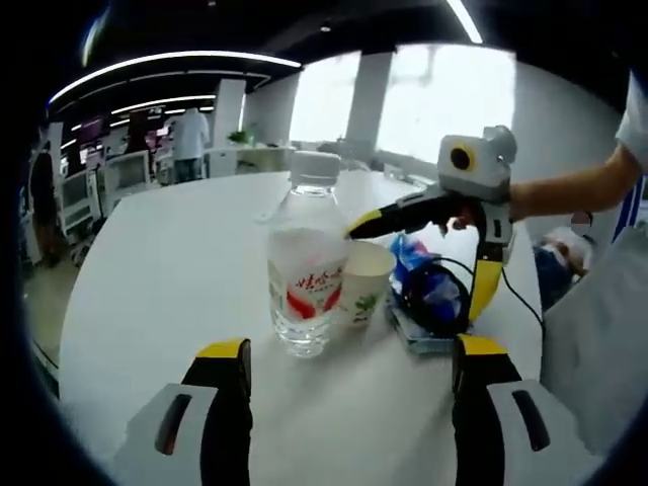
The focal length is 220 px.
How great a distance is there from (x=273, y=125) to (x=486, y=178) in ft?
17.351

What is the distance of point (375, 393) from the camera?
15.9 centimetres

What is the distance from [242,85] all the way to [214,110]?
3.196 feet

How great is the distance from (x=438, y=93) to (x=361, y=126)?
1.267m

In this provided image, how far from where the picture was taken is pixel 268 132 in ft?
14.518

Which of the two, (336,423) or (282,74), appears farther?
(282,74)

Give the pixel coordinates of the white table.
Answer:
(152,252)

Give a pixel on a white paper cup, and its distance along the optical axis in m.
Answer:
(363, 286), 0.188 m

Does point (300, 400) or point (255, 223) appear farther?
point (255, 223)

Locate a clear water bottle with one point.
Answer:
(302, 271)

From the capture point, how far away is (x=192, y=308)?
0.201 meters

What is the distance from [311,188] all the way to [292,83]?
506.8 centimetres

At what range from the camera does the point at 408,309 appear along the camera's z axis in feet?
0.802

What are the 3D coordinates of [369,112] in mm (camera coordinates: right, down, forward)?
(351, -2014, 2687)

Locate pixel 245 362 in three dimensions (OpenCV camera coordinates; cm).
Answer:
(-4.9, 5.5, 8.6)

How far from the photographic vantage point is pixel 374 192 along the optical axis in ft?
2.837

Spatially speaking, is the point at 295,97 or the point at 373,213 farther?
the point at 295,97

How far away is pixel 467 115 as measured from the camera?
184.4 cm

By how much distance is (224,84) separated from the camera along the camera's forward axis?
11.218ft

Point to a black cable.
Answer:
(429, 296)

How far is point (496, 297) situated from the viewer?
31.6 centimetres
